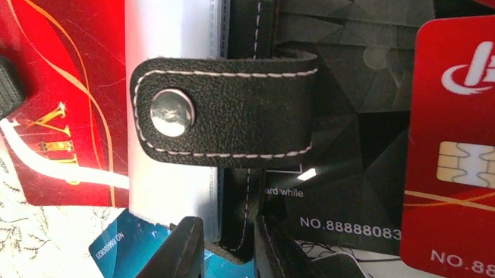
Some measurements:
Stitching this image onto the right end of a panorama, would the large blue VIP card @ (130, 240) sit nearer the stitch line than the far edge?
yes

Sweeping the gripper from the image's left edge toward its right edge, which object does it meet first, the large blue VIP card @ (130, 240) or the red VIP card @ (474, 219)?
the large blue VIP card

Reading the photo right to left like a line of Arabic text, do you come to the red VIP card @ (474, 219) after or before the photo's centre?
before

If a flash went off at the camera, which object would its light reach first, the large blue VIP card @ (130, 240) or the red VIP card @ (474, 219)?
the red VIP card

Which direction should the large blue VIP card @ (130, 240) be pushed, toward the camera or away from the camera, so it ends up the same distance from the lens as the red VIP card @ (474, 219)?
toward the camera

